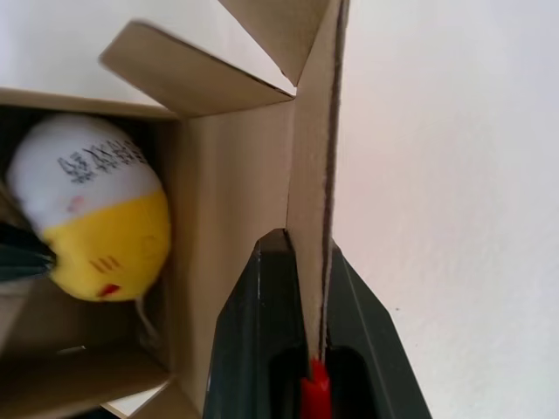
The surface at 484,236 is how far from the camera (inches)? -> roughly 7.9in
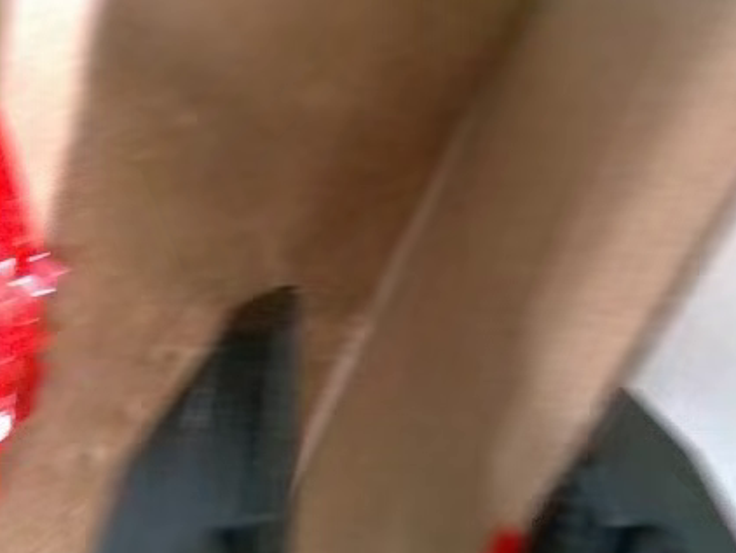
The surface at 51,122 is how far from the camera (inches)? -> roughly 2.8in
